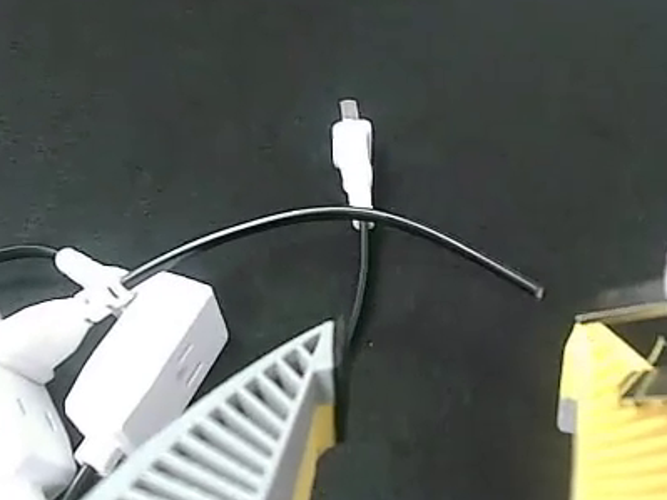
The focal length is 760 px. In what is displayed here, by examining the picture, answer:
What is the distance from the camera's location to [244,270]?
0.275 metres

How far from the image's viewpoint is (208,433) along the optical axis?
99 mm

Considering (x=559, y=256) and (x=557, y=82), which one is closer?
(x=559, y=256)

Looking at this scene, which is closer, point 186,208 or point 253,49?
point 186,208

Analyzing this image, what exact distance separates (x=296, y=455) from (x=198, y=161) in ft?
0.740

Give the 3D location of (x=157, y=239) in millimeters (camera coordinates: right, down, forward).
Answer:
(-65, -4, 285)

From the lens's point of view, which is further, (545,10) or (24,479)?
(545,10)

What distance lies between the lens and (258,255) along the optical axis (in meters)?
0.279

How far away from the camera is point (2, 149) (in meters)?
0.318

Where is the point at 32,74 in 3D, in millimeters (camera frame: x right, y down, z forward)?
(-135, -79, 349)

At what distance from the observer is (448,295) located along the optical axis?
0.267 metres

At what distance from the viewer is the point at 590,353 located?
11.3cm

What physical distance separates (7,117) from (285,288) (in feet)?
0.499

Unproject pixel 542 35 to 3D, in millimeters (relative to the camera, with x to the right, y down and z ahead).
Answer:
(102, -105, 363)

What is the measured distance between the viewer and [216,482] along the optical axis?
9.1 cm

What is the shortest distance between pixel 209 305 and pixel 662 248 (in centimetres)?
16.7

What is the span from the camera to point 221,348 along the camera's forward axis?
0.820 ft

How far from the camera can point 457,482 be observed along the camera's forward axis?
0.734 ft

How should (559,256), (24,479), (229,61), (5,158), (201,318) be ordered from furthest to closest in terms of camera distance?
(229,61)
(5,158)
(559,256)
(201,318)
(24,479)

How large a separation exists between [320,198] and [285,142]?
0.035 meters

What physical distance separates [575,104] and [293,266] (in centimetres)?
15.2

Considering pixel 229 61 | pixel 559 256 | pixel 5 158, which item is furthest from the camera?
pixel 229 61

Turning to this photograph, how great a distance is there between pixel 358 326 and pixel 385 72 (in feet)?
0.460
